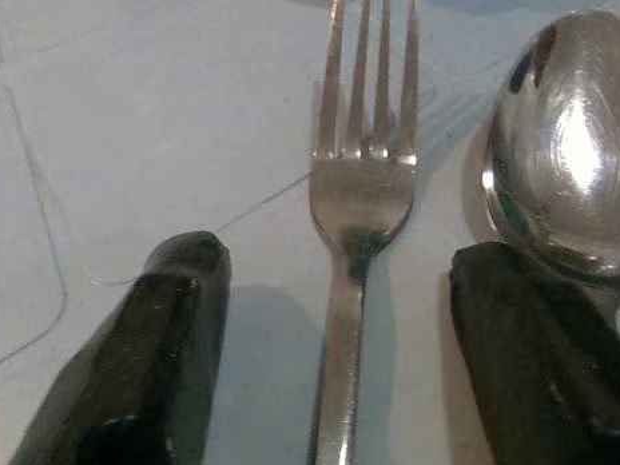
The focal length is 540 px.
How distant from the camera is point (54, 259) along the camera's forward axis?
0.408ft

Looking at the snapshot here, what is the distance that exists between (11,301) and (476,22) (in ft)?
0.513

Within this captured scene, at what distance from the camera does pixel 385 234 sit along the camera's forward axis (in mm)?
114

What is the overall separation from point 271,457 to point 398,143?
0.249 feet

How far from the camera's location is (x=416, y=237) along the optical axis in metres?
0.119

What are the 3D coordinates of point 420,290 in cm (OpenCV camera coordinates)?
(2.2, 1.1, 11.0)

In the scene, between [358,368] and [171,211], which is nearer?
[358,368]

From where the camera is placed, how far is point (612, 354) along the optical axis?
2.61 inches

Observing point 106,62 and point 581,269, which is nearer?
point 581,269

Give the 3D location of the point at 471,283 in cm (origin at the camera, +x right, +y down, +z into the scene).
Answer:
(2.7, 0.9, 9.3)

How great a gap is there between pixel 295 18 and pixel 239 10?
23 mm

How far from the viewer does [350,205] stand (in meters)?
0.120

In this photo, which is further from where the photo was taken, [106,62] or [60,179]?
[106,62]

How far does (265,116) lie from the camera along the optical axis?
5.89 inches

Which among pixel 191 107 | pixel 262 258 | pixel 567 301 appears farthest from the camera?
pixel 191 107

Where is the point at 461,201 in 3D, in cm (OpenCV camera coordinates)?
(3.4, -0.7, 12.4)

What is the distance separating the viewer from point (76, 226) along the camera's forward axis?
0.425 ft

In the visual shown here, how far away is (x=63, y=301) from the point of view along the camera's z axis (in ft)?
0.384

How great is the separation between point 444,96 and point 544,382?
0.326 feet

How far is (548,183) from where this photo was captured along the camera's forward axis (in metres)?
0.109

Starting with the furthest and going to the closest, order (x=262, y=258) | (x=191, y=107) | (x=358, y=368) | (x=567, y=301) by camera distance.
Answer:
(x=191, y=107) > (x=262, y=258) > (x=358, y=368) > (x=567, y=301)
